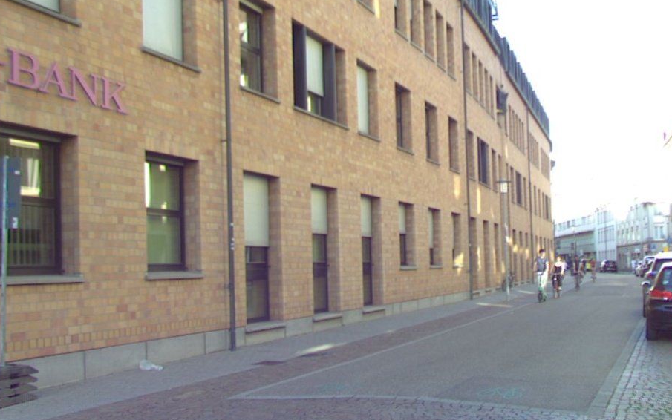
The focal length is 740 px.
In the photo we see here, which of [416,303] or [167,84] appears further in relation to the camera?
[416,303]

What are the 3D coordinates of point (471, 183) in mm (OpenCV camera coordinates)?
(6006, -1120, 32544)

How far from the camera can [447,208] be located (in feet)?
92.8

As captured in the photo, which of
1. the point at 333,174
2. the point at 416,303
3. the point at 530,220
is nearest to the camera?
the point at 333,174

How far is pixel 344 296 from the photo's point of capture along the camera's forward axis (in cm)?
1942

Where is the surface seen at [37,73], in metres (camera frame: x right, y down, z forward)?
(-4.17, -1.84, 10.67)

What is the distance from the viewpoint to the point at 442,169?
2803cm

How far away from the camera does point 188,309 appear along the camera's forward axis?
43.9ft

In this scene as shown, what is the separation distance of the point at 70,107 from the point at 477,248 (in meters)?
24.2

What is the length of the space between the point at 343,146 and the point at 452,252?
11.7m

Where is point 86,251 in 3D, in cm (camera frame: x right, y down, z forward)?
(-372, 62, 1127)

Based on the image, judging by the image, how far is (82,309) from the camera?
11.1 m

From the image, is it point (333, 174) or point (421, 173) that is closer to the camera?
point (333, 174)

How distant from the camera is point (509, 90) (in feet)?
151

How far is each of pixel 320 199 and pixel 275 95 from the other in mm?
3338

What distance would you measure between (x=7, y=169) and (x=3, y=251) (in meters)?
0.99

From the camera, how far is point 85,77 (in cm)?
1146

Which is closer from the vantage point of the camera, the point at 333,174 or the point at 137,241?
the point at 137,241

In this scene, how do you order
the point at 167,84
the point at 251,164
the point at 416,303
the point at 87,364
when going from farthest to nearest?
the point at 416,303 → the point at 251,164 → the point at 167,84 → the point at 87,364

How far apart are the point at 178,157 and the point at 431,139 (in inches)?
608

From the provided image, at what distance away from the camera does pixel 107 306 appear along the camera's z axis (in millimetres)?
11577

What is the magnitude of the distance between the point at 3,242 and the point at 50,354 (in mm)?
1932

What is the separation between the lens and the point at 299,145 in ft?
57.9
